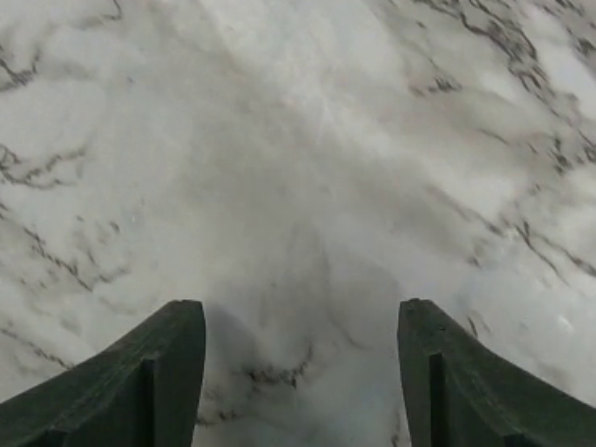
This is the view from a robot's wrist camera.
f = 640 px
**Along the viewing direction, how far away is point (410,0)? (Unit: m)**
About 0.157m.

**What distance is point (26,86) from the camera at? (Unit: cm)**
About 16.6cm.

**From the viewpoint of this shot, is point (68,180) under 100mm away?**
No.

